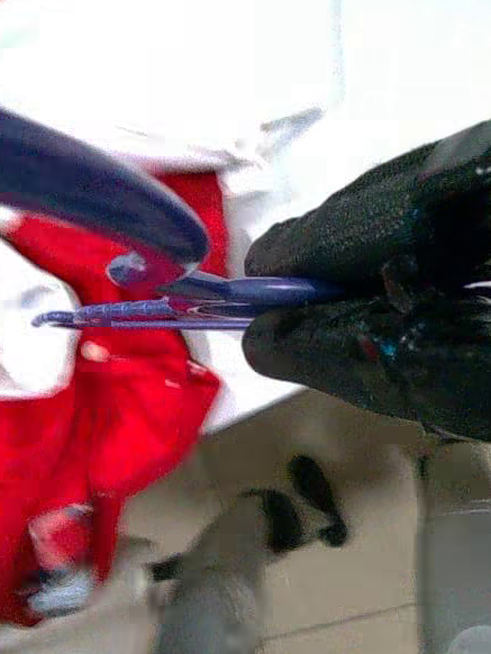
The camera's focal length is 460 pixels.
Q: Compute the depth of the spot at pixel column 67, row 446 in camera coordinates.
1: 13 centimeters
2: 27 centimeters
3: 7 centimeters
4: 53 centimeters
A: 2
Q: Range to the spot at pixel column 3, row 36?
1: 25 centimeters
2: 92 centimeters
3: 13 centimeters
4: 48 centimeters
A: 1
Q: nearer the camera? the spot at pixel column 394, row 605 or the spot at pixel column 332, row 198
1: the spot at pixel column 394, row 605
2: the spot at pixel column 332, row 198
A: 2
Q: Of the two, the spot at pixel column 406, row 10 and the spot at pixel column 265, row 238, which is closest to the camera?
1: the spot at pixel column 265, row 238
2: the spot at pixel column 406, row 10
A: 1
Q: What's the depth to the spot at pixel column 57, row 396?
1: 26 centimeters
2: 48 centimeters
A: 1
